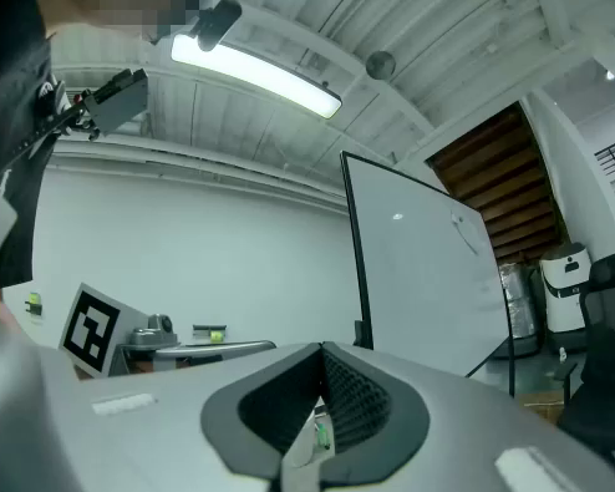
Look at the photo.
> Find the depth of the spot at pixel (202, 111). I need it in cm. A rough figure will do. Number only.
145
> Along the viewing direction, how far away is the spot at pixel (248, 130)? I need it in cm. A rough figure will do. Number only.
171
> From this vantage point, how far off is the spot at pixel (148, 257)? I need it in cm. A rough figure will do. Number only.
152
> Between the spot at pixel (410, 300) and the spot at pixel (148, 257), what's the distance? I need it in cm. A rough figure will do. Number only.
209
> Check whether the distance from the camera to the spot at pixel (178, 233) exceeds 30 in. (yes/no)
Yes.
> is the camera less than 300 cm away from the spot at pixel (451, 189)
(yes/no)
Yes.
